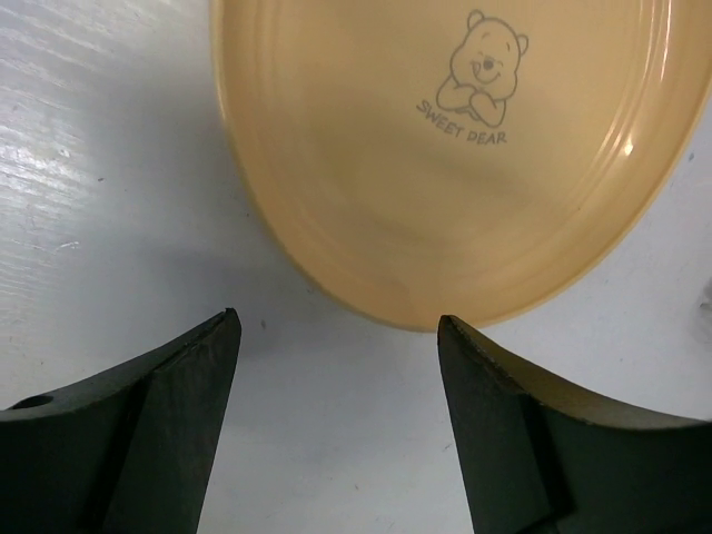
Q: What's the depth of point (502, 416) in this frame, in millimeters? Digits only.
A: 84
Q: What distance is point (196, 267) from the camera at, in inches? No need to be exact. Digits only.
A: 6
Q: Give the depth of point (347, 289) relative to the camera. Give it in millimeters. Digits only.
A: 165
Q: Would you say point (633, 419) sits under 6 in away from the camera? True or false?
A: True.
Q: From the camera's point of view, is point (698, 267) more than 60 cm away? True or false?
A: False.
